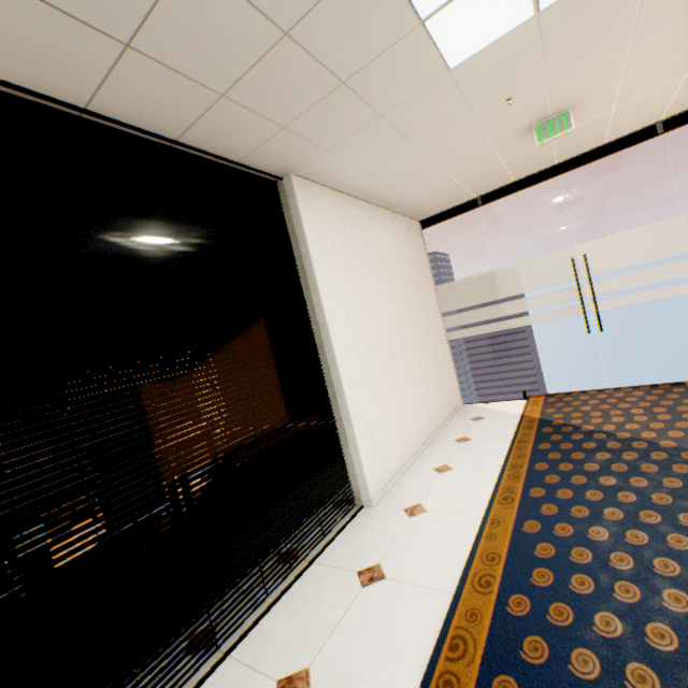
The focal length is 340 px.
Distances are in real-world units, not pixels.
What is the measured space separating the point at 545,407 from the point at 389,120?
12.6ft

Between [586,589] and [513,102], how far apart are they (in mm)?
3302

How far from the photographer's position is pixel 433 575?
2.07 m

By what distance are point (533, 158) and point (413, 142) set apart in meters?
1.97

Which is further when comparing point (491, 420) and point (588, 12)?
point (491, 420)

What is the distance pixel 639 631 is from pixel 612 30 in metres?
3.32

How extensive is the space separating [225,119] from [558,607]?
10.6 feet

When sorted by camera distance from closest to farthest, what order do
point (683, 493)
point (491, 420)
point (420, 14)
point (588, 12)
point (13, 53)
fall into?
point (13, 53)
point (420, 14)
point (588, 12)
point (683, 493)
point (491, 420)

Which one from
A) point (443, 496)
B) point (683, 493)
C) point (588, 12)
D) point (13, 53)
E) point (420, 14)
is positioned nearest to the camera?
point (13, 53)

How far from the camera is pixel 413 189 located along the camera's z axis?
4051 mm

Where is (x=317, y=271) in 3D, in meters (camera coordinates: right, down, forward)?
(-0.23, -0.64, 3.03)

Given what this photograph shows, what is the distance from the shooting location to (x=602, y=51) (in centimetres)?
236

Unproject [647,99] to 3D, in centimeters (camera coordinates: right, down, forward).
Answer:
(286, -230, 324)

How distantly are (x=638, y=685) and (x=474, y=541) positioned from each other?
1.02 m

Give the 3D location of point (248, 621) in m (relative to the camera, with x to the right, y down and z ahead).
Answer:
(-0.57, 1.67, 2.07)

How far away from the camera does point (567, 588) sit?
176cm

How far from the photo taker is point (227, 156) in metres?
2.50

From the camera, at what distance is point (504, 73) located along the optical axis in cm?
234

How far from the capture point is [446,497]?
9.54ft

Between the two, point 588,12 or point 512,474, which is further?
point 512,474

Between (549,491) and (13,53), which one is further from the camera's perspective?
(549,491)

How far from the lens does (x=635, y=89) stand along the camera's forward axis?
3.00m

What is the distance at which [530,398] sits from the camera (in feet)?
16.3
